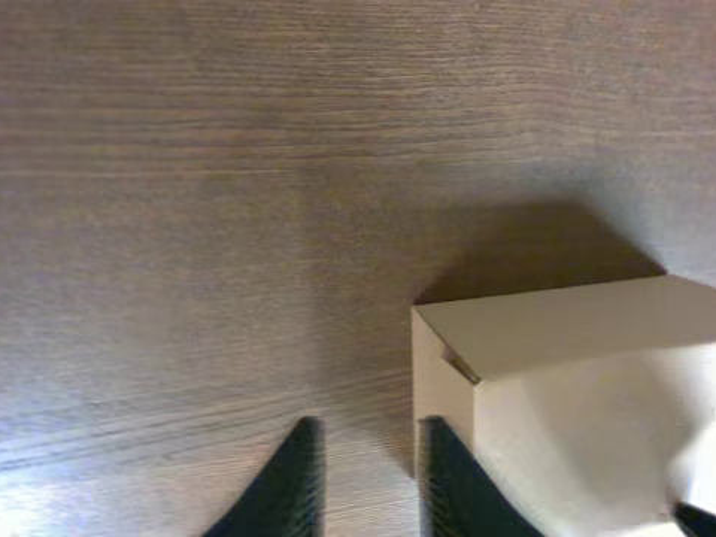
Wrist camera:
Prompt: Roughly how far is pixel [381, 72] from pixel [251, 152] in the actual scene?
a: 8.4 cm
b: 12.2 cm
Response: a: 8.4 cm

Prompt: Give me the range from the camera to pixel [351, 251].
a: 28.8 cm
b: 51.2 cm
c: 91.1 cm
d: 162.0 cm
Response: a: 28.8 cm

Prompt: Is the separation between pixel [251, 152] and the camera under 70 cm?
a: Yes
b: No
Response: a: Yes

